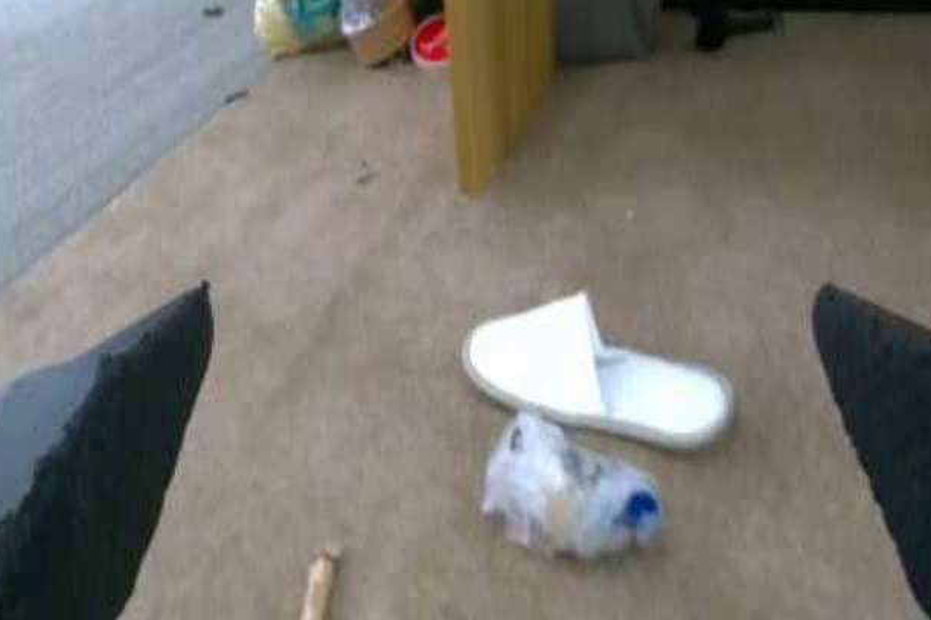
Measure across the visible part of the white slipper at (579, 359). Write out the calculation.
Real size ≈ 26.0 cm
Edges: (475, 327), (731, 407)
Size in the image = √((731 − 475)² + (407 − 327)²) = 268 px
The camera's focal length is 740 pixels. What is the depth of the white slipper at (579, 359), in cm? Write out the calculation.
Depth = focal length × real size ÷ size in the image = 740 × 26.0 ÷ 268 = 71.8 cm
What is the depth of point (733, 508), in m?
0.618
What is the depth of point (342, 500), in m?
0.678
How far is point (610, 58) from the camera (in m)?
1.303
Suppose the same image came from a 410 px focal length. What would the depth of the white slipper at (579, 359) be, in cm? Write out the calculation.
Depth = focal length × real size ÷ size in the image = 410 × 26.0 ÷ 268 = 39.8 cm
